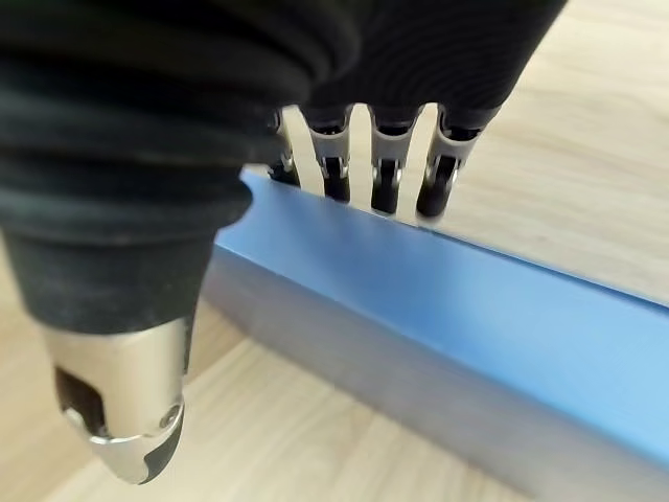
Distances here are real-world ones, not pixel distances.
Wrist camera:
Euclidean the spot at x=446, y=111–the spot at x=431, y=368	0.079 m
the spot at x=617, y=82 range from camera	0.181 m
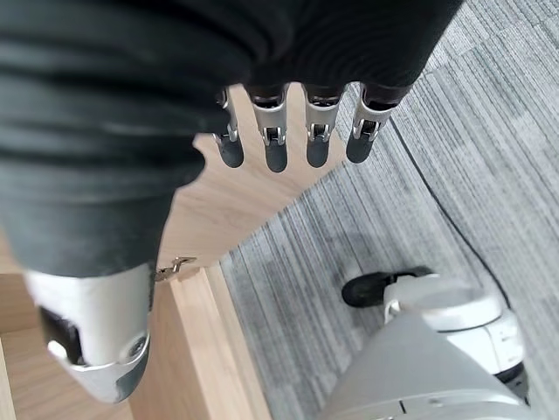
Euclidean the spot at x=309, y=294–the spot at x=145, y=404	0.503 m
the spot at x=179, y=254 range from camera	0.535 m
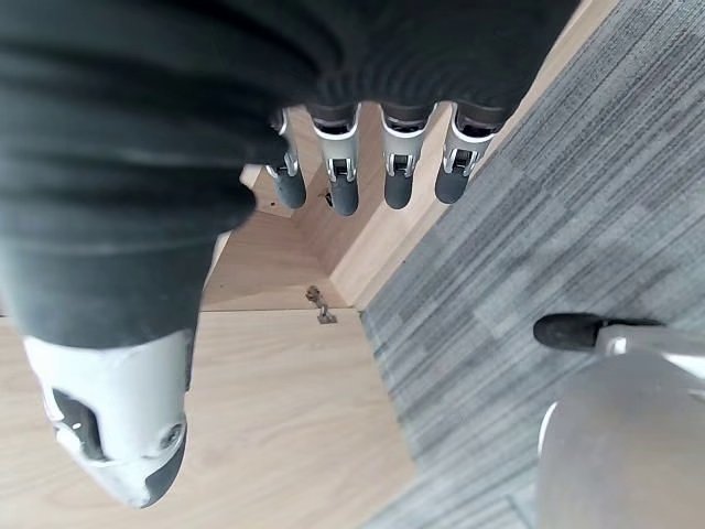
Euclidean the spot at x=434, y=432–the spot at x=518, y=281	0.376 m
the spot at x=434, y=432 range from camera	0.771 m
